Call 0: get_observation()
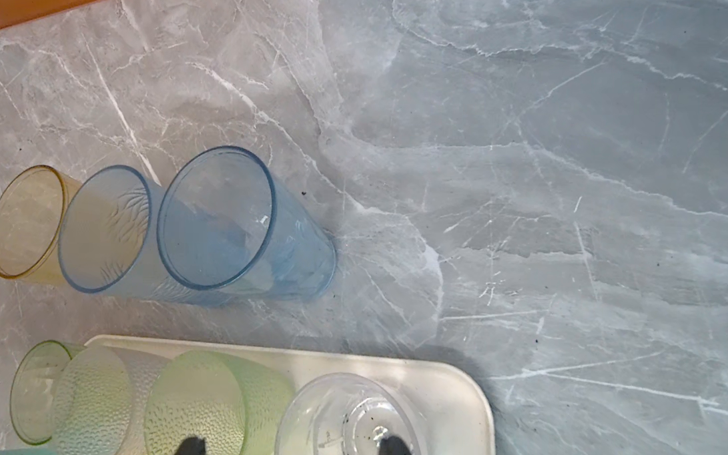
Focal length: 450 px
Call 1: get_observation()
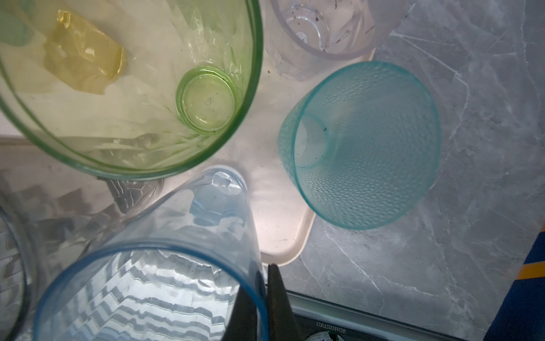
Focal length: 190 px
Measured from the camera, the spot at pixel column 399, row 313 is 260 mm away.
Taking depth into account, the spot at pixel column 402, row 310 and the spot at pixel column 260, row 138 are 291 mm apart.
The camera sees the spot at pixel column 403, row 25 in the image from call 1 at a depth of 205 mm.
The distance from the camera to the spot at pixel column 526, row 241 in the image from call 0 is 343 mm.
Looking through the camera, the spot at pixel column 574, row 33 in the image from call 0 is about 372 mm away.
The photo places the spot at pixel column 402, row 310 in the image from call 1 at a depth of 260 mm.
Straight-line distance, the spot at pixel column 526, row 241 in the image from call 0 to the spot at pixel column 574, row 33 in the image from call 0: 161 mm.
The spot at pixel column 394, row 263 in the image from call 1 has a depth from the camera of 247 mm.
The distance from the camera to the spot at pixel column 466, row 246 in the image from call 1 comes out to 256 mm.
